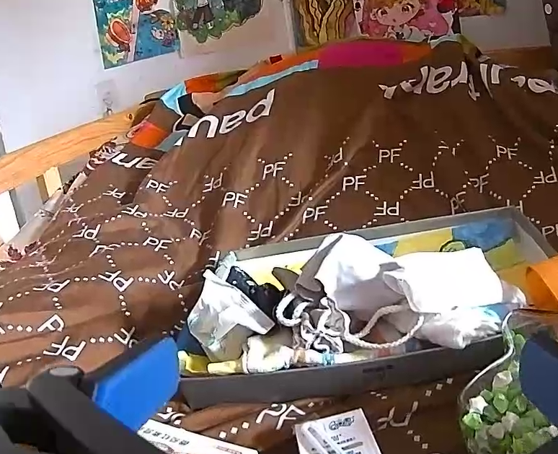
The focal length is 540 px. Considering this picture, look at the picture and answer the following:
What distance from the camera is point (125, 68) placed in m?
1.420

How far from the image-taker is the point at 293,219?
70.9 cm

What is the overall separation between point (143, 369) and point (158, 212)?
26.49 inches

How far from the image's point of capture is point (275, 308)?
43.7 centimetres

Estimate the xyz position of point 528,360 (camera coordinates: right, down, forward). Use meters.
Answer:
(0.059, 0.033, 0.116)

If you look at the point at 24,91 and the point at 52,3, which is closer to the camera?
the point at 52,3

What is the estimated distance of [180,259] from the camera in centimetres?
68.5

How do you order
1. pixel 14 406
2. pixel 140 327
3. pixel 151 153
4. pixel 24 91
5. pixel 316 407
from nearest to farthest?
pixel 14 406, pixel 316 407, pixel 140 327, pixel 151 153, pixel 24 91

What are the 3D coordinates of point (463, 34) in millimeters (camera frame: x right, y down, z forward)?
(438, -466, 1177)

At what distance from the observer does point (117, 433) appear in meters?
0.073

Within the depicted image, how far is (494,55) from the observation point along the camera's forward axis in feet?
3.733

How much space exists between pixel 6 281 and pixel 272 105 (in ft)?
1.701

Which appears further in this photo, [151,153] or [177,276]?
[151,153]

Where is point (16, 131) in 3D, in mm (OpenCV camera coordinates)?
(-867, -302, 1586)

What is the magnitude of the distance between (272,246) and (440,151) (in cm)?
28.1

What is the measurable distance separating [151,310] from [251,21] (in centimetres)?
95.6

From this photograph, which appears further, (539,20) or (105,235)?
(539,20)

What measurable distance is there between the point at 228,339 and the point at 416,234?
287 mm

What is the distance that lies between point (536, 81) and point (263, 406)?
62.1 cm

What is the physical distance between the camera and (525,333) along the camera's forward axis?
35.6 cm

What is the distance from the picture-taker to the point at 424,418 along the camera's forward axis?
0.373 metres

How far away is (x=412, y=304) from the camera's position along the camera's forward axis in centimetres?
39.3

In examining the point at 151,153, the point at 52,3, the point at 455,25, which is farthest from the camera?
the point at 52,3
